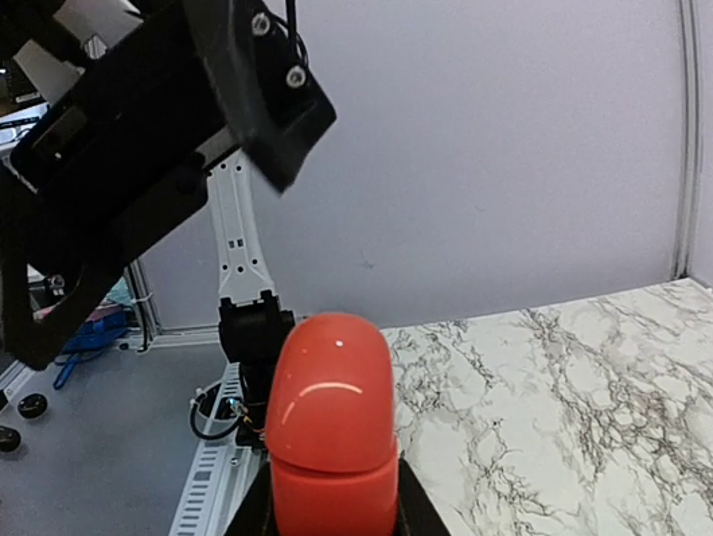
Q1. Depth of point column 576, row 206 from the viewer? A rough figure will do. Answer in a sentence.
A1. From the lens, point column 576, row 206 is about 29 inches away.

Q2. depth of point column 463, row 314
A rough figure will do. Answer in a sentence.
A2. Along the camera's viewing axis, point column 463, row 314 is 31 inches out.

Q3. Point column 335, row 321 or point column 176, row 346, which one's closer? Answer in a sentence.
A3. Between point column 176, row 346 and point column 335, row 321, the lens is nearest to point column 335, row 321.

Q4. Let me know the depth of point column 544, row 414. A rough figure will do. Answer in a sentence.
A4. In this image, the depth of point column 544, row 414 is roughly 19 inches.

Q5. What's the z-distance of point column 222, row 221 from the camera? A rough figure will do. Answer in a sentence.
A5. Point column 222, row 221 has a depth from the camera of 20 inches.

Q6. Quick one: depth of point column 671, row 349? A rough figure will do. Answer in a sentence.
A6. In camera coordinates, point column 671, row 349 has a depth of 22 inches.

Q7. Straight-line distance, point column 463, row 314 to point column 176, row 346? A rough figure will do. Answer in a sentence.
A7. A string stretched from point column 463, row 314 to point column 176, row 346 would measure 19 inches.

